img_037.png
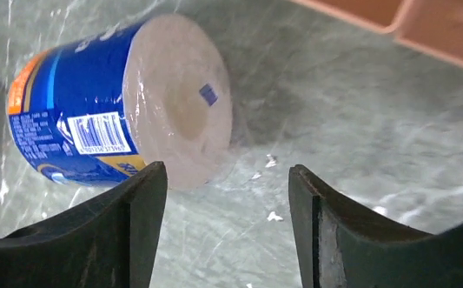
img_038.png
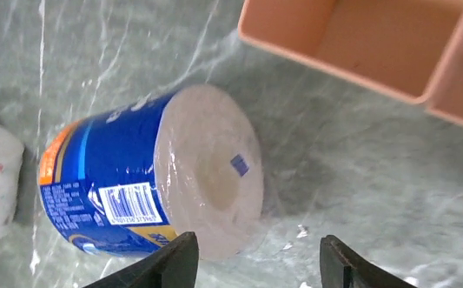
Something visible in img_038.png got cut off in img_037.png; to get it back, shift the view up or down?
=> up
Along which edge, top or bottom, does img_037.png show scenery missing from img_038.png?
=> bottom
